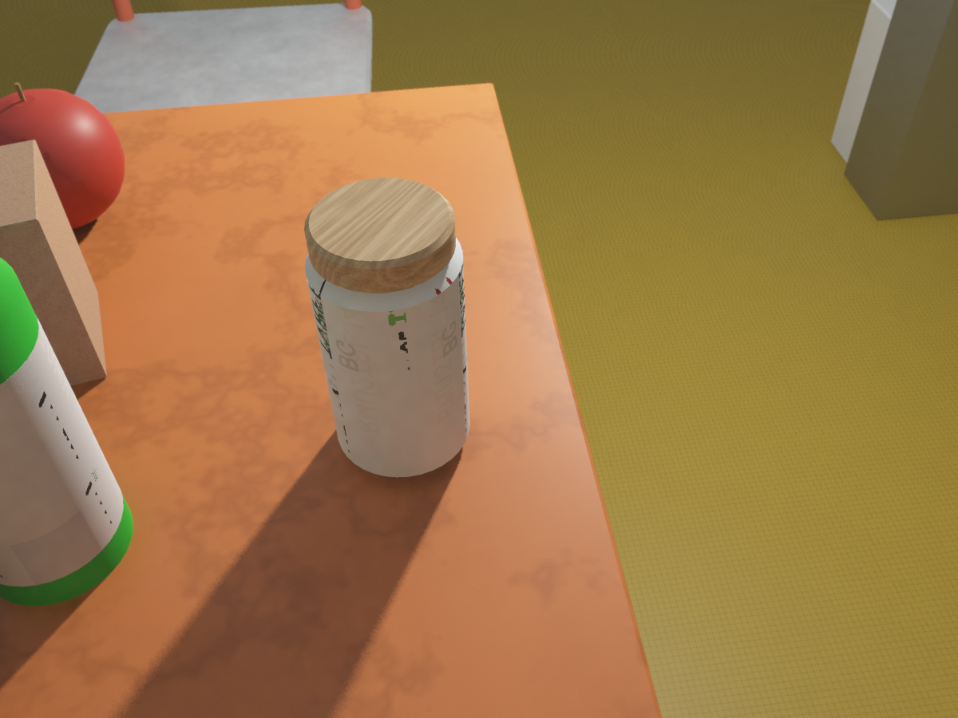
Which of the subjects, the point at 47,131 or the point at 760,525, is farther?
the point at 760,525

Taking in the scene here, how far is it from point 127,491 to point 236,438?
0.052 metres

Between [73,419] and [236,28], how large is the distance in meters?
1.317

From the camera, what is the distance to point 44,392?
316 mm

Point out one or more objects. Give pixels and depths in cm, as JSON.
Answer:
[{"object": "jar", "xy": [390, 323], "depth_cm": 33.9}]

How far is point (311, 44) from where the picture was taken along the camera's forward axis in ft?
4.776

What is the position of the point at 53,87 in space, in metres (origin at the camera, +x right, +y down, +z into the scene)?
(-1.075, -0.687, 2.322)

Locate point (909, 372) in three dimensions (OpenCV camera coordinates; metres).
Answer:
(0.729, 0.022, 1.555)

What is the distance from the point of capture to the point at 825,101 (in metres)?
2.196

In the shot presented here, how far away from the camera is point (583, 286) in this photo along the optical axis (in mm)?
1732

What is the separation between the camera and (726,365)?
1.574 metres

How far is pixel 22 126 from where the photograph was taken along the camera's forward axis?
0.493 m

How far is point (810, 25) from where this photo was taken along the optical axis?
2.485 metres

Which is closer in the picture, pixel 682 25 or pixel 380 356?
pixel 380 356

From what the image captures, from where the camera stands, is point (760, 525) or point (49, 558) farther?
point (760, 525)

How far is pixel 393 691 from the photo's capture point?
340 mm

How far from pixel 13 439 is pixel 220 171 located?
1.033ft

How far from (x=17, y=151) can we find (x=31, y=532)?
0.192 metres
